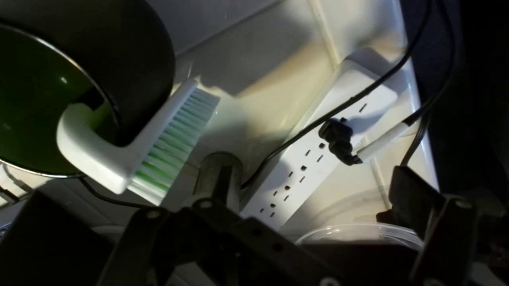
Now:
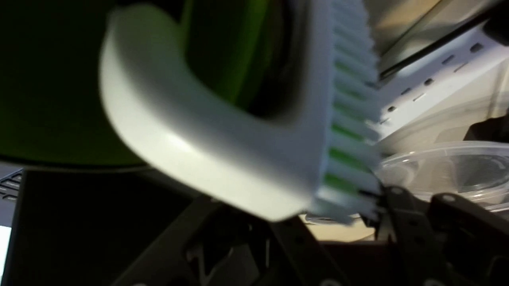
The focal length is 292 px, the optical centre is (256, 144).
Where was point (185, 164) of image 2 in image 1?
[77, 156]
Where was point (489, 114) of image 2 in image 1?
[386, 205]
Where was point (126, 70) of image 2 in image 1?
[64, 121]
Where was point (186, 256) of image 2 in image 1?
on the gripper
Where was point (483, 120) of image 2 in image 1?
[384, 210]
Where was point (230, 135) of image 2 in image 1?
[94, 145]
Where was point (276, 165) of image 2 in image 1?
[110, 159]
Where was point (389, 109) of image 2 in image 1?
[287, 188]
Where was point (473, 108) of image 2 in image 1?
[369, 198]
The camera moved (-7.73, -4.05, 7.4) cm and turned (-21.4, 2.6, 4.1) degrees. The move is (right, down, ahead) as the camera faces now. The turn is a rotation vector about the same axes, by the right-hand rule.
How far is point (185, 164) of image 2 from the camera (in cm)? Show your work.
Same point in image 1: (77, 156)
Lens distortion: small
With the camera's turn undone = (77, 156) rotated by (21.4, -2.6, -4.1) degrees = (46, 57)
Disparity in x = 46 - 185 = -139 px
Pixels from centre = 46 - 256 = -210 px
Depth = (focal length * move right - pixels from centre * move ahead) / disparity = (292 * (-7.73) - (-210) * 7.4) / (-139) = (-2257.16 - (-1554)) / (-139) = -703.16 / (-139) = 5.1 cm
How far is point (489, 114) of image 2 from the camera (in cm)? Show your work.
Same point in image 1: (386, 205)
Lens distortion: small
With the camera's turn undone = (386, 205) rotated by (21.4, -2.6, -4.1) degrees = (370, 86)
Disparity in x = 370 - 489 = -119 px
Pixels from centre = 370 - 256 = 114 px
Depth = (focal length * move right - pixels from centre * move ahead) / disparity = (292 * (-7.73) - 114 * 7.4) / (-119) = (-2257.16 - 843.6) / (-119) = -3100.76 / (-119) = 26.1 cm
